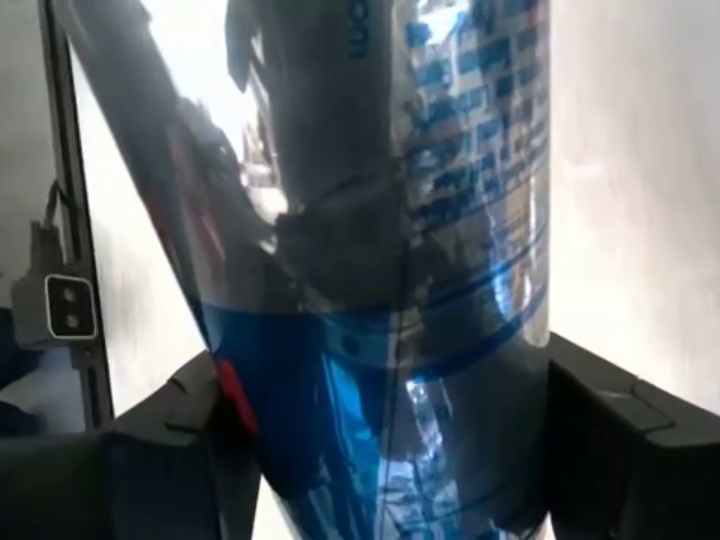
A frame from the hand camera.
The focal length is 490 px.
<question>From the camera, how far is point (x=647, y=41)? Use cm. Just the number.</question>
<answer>35.9</answer>
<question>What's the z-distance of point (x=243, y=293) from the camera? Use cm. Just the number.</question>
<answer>6.2</answer>
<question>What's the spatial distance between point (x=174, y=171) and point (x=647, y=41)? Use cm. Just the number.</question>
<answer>41.1</answer>
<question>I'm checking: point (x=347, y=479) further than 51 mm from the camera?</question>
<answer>Yes</answer>
